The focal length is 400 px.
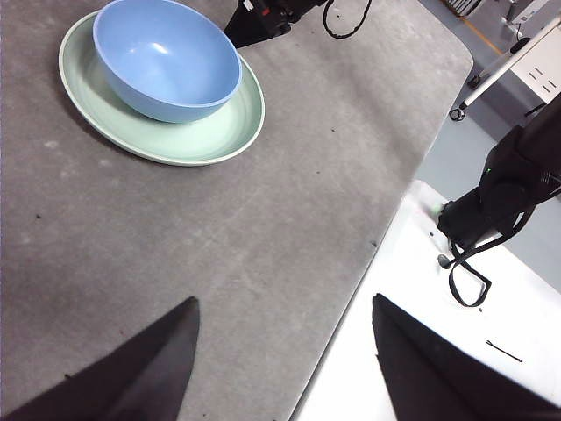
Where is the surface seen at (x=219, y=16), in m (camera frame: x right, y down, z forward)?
(-0.088, -0.255, 0.523)

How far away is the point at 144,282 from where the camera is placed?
12.60 inches

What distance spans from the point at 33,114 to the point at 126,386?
0.345 metres

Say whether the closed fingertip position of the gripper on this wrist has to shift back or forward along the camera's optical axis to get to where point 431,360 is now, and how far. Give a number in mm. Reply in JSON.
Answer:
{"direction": "back", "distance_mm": 41}

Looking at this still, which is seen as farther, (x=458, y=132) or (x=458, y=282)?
(x=458, y=132)

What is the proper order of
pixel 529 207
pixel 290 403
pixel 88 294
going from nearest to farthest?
pixel 88 294
pixel 290 403
pixel 529 207

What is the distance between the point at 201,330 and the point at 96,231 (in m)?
0.116

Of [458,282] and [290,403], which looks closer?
[290,403]

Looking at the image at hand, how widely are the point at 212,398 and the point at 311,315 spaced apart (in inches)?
4.59

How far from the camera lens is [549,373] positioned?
48.9 centimetres

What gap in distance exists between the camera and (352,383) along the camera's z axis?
0.363 meters

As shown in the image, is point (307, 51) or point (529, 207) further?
point (307, 51)

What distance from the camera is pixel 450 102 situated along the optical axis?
0.701 m

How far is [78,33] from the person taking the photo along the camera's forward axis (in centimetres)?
37.7

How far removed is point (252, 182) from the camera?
41.9 cm

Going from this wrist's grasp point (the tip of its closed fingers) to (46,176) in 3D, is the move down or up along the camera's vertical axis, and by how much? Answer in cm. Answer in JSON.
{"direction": "up", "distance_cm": 5.7}

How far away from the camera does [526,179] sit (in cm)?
39.6

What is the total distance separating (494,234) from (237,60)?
343 mm

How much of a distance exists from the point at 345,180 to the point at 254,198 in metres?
0.132

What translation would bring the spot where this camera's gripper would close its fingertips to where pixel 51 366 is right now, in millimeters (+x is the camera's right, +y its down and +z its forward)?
(-159, 74, 144)

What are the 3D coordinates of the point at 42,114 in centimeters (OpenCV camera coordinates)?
(-21.2, -8.4, 34.7)

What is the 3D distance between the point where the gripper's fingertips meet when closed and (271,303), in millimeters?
247

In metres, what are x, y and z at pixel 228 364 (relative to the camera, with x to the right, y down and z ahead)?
(-0.047, 0.124, 0.321)

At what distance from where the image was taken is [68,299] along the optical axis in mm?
290

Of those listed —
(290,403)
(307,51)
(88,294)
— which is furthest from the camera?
(307,51)

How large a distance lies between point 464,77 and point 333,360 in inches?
25.37

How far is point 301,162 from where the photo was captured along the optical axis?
0.465 meters
